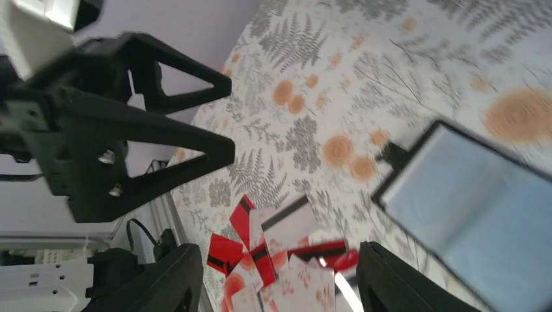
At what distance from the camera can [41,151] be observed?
125 mm

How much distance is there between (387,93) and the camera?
0.314 m

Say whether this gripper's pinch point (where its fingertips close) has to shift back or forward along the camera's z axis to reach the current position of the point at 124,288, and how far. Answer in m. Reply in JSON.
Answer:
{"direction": "back", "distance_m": 0.033}

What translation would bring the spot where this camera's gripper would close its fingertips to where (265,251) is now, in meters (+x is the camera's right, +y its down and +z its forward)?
(-0.017, 0.093, 0.286)

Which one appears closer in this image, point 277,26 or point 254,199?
point 254,199

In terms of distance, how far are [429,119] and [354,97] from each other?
94 mm

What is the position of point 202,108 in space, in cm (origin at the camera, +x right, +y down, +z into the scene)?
(-16.0, -10.8, 59.9)

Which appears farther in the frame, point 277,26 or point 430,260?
point 277,26

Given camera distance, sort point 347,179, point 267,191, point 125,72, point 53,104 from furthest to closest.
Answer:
point 267,191, point 347,179, point 125,72, point 53,104

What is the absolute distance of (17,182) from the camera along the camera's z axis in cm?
57.6

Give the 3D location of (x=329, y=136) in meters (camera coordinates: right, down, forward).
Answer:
(0.066, -0.028, 0.356)

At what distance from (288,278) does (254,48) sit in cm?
39.4

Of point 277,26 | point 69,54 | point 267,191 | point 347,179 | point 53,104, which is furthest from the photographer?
point 277,26

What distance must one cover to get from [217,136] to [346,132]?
22.2cm

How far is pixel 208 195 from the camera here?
0.512m

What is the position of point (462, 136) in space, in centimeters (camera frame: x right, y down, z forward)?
(16.8, -2.0, 25.2)

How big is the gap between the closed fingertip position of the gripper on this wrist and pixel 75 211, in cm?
11.0

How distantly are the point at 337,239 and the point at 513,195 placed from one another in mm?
166

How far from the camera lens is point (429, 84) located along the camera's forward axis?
284mm

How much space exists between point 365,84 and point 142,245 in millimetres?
589

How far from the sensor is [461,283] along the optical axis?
230 mm

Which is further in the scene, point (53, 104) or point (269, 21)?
point (269, 21)

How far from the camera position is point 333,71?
0.374 metres

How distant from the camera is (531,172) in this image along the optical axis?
0.211 m

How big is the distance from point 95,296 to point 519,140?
52.3cm

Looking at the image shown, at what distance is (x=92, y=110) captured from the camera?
11.9cm

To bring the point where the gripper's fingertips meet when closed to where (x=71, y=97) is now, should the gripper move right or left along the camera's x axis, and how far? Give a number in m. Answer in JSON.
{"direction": "left", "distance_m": 0.089}
